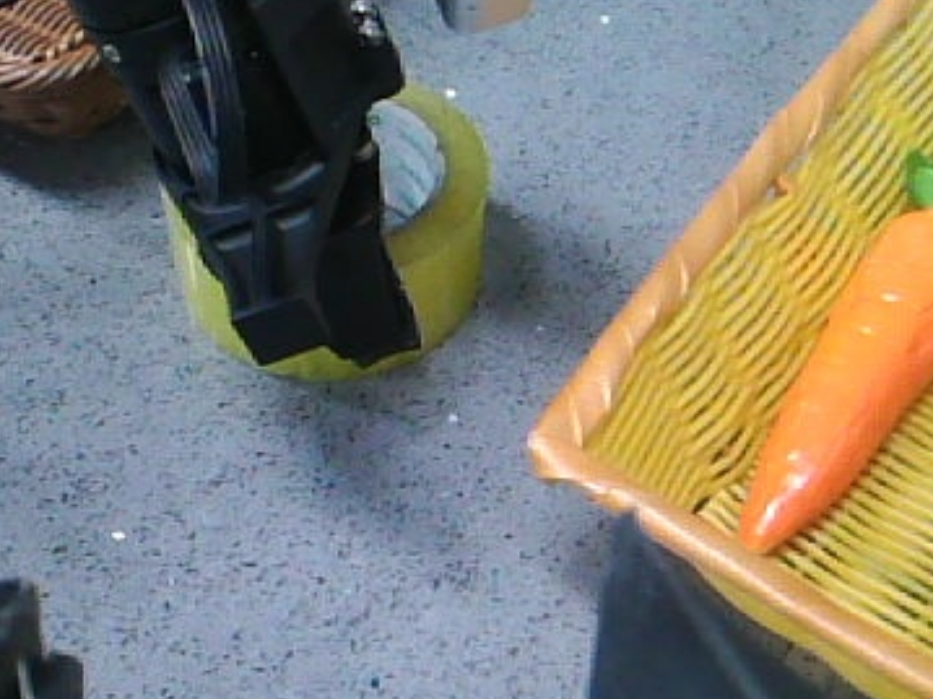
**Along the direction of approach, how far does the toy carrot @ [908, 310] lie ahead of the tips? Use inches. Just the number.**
10.4

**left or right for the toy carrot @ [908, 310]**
right

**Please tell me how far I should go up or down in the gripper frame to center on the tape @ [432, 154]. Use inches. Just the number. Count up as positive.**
-1.3

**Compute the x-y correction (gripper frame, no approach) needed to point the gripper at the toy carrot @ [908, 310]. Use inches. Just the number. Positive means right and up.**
7.0, -2.5

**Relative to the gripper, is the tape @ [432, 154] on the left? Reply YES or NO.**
NO

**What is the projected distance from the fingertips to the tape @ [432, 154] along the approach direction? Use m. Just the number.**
0.331

